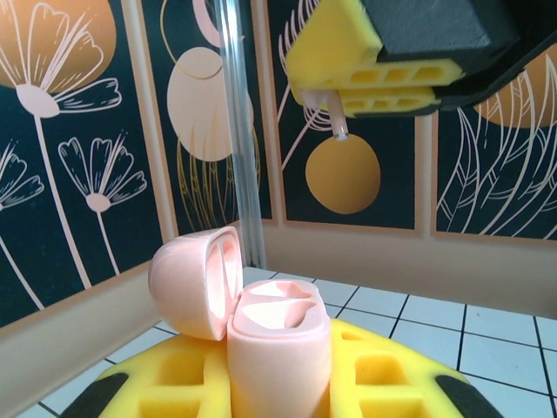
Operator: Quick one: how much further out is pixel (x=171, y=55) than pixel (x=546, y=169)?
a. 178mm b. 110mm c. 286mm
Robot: b
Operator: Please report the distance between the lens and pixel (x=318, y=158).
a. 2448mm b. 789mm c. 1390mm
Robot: b
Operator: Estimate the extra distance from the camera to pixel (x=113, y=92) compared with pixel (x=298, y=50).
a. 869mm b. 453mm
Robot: b
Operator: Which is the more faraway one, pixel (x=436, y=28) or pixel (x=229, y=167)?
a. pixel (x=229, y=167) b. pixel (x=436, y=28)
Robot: a
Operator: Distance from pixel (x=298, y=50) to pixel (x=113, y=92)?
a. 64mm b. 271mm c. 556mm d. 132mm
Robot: c
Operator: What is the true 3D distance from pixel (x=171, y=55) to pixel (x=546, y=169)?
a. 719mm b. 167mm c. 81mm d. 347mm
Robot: a
